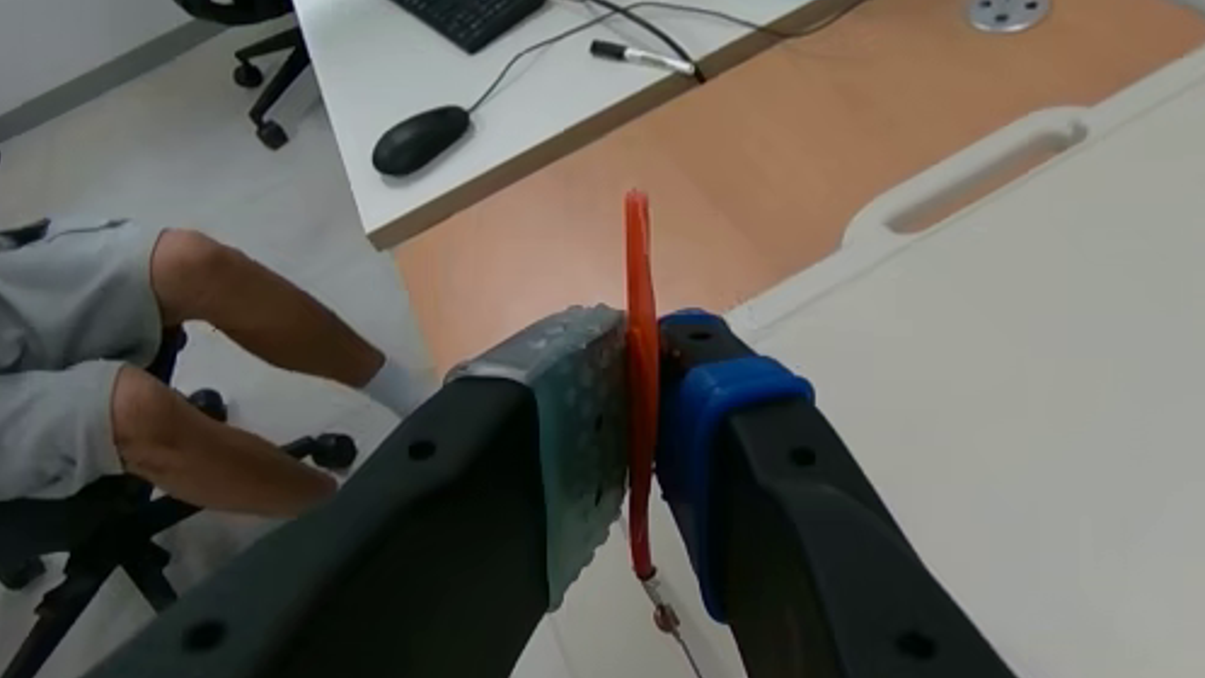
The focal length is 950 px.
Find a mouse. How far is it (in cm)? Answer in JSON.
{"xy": [431, 134], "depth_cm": 92.5}
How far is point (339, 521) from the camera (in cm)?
7.7
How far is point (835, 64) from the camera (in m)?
0.872
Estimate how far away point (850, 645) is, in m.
0.065
